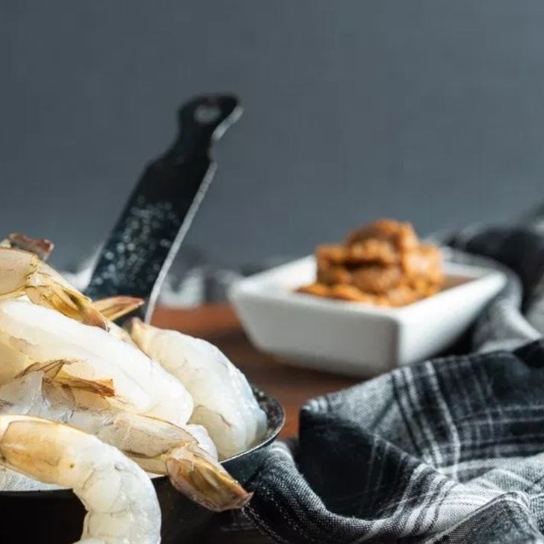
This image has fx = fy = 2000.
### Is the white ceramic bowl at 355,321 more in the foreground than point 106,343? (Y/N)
N

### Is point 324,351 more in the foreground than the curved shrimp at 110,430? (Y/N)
N

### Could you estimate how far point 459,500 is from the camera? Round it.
63 centimeters.

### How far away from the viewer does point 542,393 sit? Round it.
74 centimeters or so.

